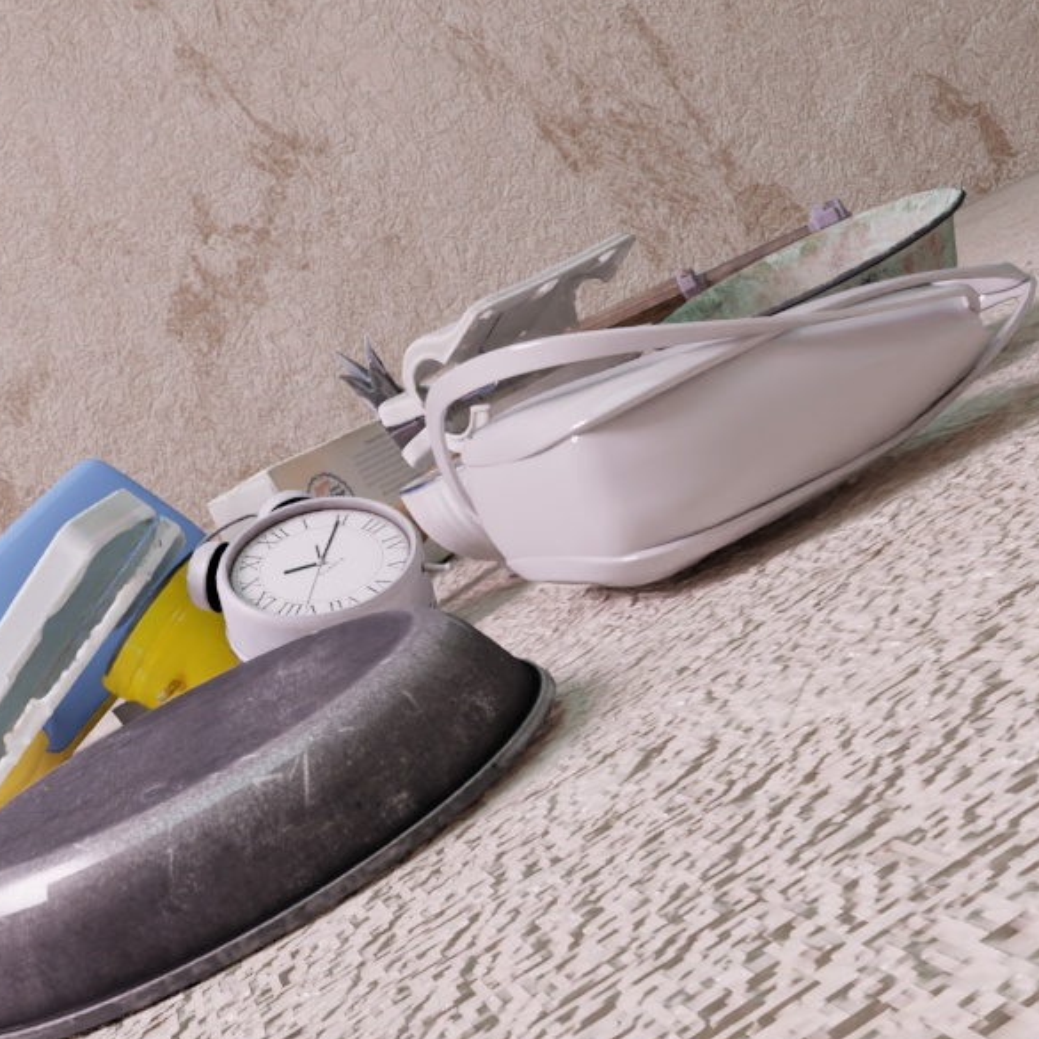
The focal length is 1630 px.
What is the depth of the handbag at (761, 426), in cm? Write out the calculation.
Edges: (423, 407), (1030, 303)
Physical size across the view: about 23.1 cm
Apparent size = sqrt((1030 - 423)^2 + (407 - 303)^2) = 616 px
Depth = focal length * physical size / apparent size = 1630 * 23.1 / 616 = 61.1 cm
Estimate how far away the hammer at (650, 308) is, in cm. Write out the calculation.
Edges: (383, 428), (833, 200)
Physical size across the view: about 31.3 cm
Apparent size = sqrt((833 - 383)^2 + (428 - 200)^2) = 504 px
Depth = focal length * physical size / apparent size = 1630 * 31.3 / 504 = 101.2 cm
